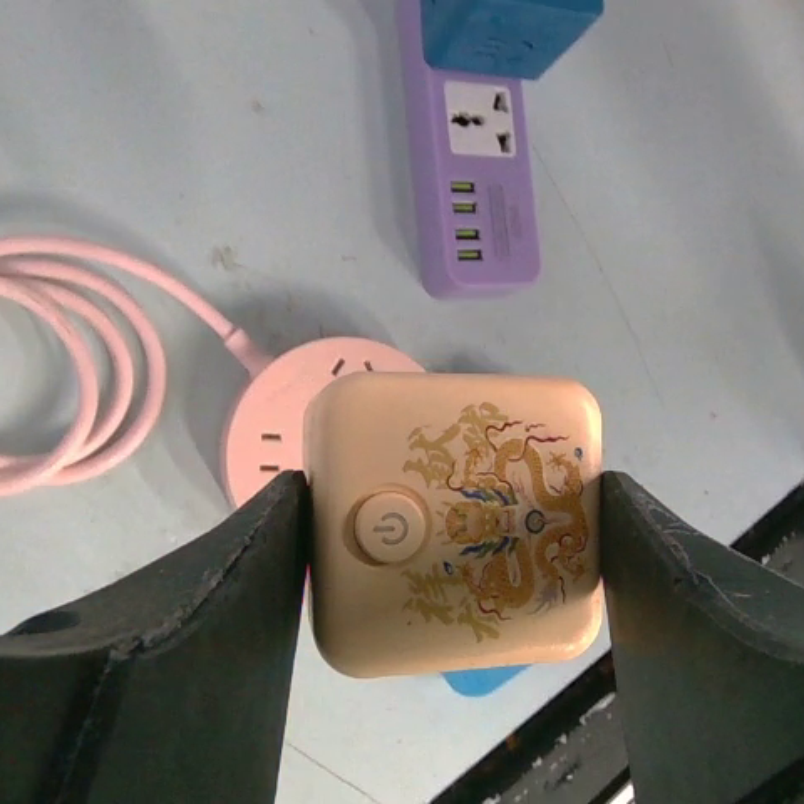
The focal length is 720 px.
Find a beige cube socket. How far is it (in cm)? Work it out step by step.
Pixel: (453, 459)
Edge pixels: (452, 376), (455, 669)
Apparent size = √((455 - 452)² + (669 - 376)²) = 293 px
Physical size ≈ 5.4 cm
Distance = focal length × physical size / apparent size = 720 × 5.4 / 293 = 13.3 cm
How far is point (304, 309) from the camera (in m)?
0.328
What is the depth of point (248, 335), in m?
0.317
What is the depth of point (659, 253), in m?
0.410
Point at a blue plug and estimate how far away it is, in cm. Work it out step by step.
Pixel: (488, 37)
Edge pixels: (424, 40), (575, 40)
Apparent size = 575 - 424 = 151 px
Physical size ≈ 6.5 cm
Distance = focal length × physical size / apparent size = 720 × 6.5 / 151 = 31.0 cm
